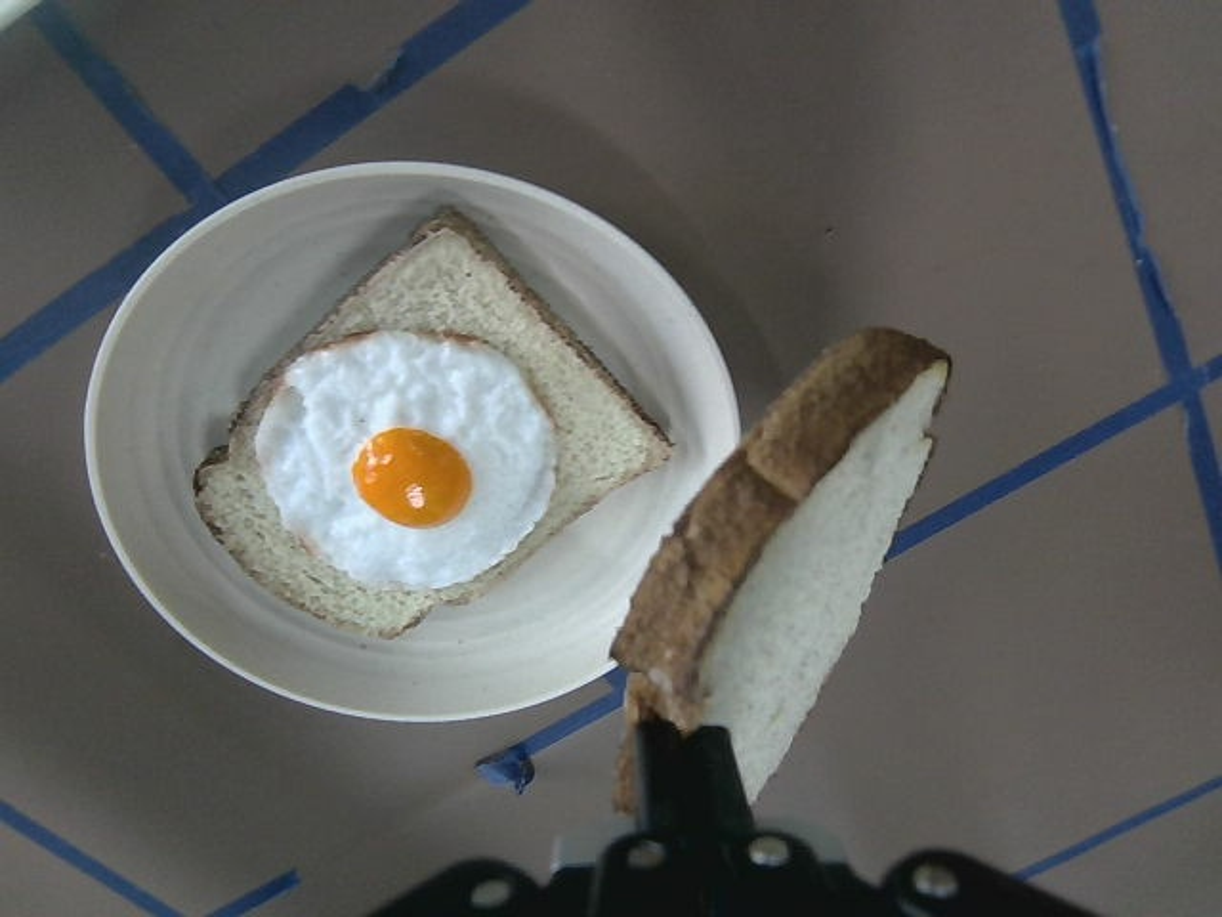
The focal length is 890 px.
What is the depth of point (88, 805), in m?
0.361
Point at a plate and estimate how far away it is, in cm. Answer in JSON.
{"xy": [249, 281], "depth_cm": 25.3}
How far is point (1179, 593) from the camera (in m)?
0.381
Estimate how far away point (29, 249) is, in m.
0.253
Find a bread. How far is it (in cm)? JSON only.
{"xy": [447, 285], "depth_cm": 25.3}
